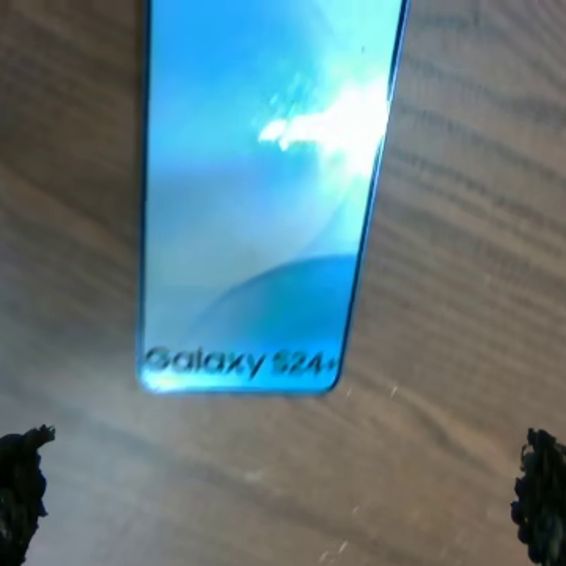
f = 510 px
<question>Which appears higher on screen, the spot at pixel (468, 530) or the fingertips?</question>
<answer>the fingertips</answer>
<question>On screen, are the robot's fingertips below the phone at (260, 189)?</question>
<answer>yes</answer>
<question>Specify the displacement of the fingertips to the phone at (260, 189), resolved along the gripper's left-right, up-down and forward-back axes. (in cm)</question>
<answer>left by 0.8, up by 2.7, forward by 8.9</answer>
